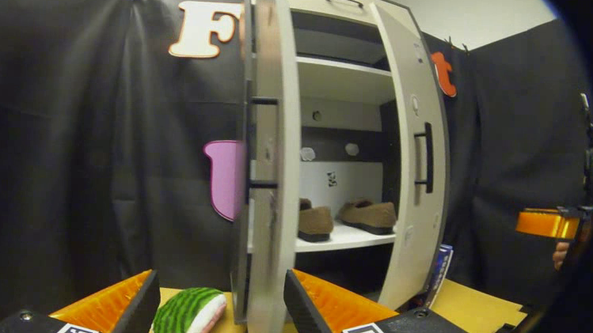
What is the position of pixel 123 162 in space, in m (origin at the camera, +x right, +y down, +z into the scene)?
(-0.518, -0.013, 0.634)

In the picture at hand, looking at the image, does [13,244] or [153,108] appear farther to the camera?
[153,108]

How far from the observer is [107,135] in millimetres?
575

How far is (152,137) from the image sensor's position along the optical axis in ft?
2.32

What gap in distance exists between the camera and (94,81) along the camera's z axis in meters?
0.47

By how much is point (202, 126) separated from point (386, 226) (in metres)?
0.64

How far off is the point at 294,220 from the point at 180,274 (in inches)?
29.73

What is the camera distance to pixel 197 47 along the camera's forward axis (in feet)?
2.42

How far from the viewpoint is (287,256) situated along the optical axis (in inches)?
8.75

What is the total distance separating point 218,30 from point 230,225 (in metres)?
0.79

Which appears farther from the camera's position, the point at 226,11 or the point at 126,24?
the point at 226,11

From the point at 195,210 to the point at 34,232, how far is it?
525 millimetres

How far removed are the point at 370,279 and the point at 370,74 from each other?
643 mm

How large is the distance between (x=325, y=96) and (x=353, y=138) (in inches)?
6.94

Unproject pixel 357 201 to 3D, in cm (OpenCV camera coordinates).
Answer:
(17.5, 10.8, 69.3)

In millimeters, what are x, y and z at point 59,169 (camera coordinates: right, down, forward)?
(-478, 9, 352)

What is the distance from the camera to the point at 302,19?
1.796 ft

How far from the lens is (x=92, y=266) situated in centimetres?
44.6

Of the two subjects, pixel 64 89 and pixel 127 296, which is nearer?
pixel 127 296

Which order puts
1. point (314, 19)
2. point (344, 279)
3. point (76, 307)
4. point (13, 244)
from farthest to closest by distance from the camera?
point (344, 279) > point (314, 19) > point (13, 244) > point (76, 307)

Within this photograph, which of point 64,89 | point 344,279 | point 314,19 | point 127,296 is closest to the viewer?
point 127,296

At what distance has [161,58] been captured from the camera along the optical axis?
0.70 metres

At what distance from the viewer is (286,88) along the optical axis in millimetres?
227
